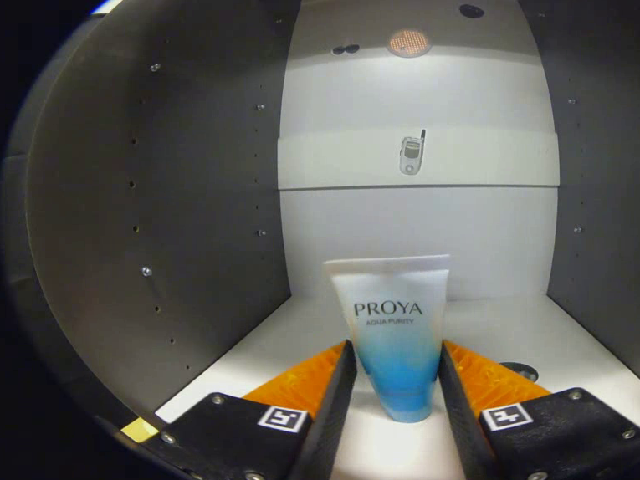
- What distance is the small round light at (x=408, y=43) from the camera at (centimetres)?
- approximately 25 centimetres
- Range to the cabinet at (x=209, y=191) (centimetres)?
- approximately 23 centimetres
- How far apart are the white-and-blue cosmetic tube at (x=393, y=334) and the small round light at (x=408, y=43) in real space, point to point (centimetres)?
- approximately 37 centimetres
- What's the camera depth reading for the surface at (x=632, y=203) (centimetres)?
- approximately 10 centimetres
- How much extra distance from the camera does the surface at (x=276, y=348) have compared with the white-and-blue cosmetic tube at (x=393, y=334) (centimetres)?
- approximately 14 centimetres
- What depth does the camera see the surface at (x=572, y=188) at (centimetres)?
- approximately 19 centimetres
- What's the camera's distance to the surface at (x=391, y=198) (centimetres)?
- approximately 30 centimetres
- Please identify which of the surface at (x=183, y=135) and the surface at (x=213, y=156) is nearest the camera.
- the surface at (x=183, y=135)
